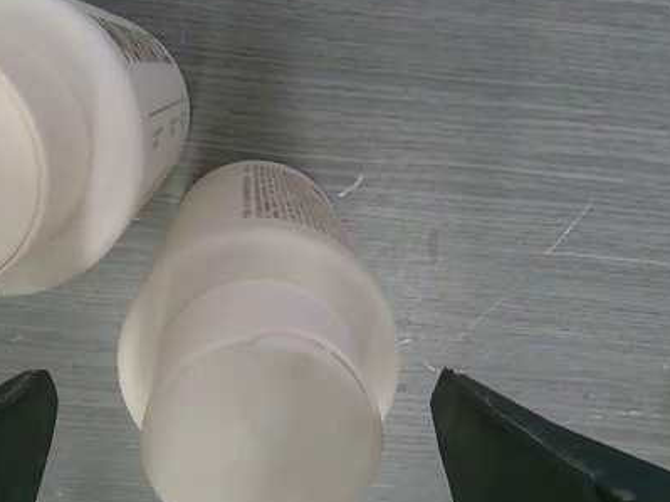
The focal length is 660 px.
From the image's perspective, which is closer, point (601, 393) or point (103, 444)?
point (103, 444)

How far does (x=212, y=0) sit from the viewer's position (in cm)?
24.5

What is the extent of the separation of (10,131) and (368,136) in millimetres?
176

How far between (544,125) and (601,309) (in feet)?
0.28

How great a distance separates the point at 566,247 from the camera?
288 millimetres

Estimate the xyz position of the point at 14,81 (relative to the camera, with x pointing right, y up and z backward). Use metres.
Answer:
(-0.052, 0.028, -0.104)

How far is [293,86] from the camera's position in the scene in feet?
0.84

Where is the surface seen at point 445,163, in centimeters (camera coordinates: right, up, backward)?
(4.3, 3.4, -27.2)

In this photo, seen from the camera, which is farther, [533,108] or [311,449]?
[533,108]

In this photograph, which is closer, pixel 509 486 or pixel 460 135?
pixel 509 486

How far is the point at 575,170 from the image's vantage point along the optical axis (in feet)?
0.92

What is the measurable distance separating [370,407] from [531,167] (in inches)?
7.04

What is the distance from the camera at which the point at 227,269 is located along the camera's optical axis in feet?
0.45

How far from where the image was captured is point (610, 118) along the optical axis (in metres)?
0.28

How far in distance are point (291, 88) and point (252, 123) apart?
0.065 feet

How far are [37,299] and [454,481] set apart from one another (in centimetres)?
19.9

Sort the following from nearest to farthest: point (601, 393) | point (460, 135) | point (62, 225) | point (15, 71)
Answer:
point (15, 71)
point (62, 225)
point (460, 135)
point (601, 393)

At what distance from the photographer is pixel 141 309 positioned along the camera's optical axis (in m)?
0.15

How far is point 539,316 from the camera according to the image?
0.29 metres

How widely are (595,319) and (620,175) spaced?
0.204 ft

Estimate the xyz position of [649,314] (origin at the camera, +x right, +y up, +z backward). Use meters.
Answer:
(0.135, -0.028, -0.301)

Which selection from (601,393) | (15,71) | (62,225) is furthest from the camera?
(601,393)

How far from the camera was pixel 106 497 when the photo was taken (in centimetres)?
29.4
